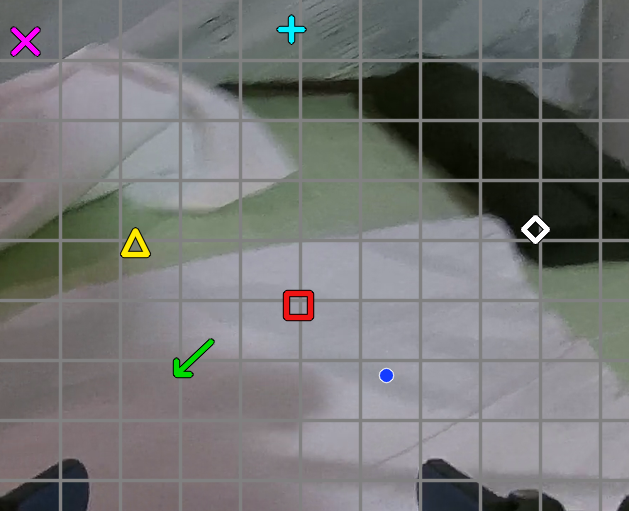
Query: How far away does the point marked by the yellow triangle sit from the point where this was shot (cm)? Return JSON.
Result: {"answer_cm": 33.1}
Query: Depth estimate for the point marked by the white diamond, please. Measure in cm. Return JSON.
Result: {"answer_cm": 40.2}
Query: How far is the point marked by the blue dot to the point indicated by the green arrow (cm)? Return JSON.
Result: {"answer_cm": 11.3}
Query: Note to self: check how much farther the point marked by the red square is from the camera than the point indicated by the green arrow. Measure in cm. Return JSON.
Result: {"answer_cm": 5.6}
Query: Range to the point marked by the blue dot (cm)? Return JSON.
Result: {"answer_cm": 28.0}
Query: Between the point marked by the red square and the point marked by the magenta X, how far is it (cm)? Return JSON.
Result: {"answer_cm": 34.3}
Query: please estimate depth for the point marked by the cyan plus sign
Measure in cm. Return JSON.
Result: {"answer_cm": 47.0}
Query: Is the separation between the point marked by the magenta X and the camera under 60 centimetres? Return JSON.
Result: {"answer": true}
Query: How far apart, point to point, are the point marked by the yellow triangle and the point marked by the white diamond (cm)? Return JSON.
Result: {"answer_cm": 30.6}
